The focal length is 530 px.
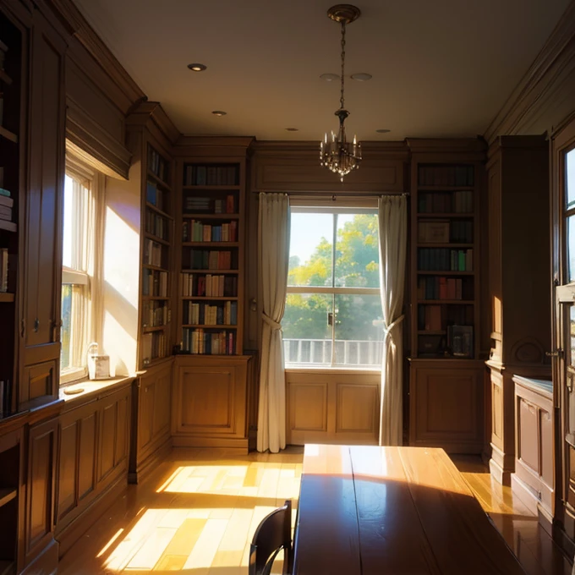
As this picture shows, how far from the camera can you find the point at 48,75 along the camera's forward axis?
9.48 feet

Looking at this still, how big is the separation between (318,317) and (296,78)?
2640 mm

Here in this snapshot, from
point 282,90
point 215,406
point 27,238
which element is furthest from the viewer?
point 215,406

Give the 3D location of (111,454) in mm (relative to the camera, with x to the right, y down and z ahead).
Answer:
(-1334, 1264, 4012)

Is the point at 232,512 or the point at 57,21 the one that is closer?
the point at 57,21

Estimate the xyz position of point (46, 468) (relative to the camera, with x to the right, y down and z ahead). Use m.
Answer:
(-1.27, 0.95, 2.79)

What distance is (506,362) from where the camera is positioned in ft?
15.4

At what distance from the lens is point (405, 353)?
570 centimetres

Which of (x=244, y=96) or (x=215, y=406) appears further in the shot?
(x=215, y=406)

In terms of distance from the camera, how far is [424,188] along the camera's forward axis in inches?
220

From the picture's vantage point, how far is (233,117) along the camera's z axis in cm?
503

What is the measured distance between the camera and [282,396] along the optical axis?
5582 millimetres

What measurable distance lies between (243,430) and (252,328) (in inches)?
42.8

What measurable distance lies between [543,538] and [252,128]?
426cm

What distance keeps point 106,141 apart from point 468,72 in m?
2.78

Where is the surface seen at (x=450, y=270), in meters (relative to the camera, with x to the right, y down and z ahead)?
(1.71, -0.18, 5.57)

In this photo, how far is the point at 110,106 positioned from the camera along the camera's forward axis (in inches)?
165

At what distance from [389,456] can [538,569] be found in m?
1.27

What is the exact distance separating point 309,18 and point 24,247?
213cm

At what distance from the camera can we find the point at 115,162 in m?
4.25

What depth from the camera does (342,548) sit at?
62.6 inches

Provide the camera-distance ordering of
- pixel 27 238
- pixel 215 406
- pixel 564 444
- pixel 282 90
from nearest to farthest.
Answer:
pixel 27 238 → pixel 564 444 → pixel 282 90 → pixel 215 406
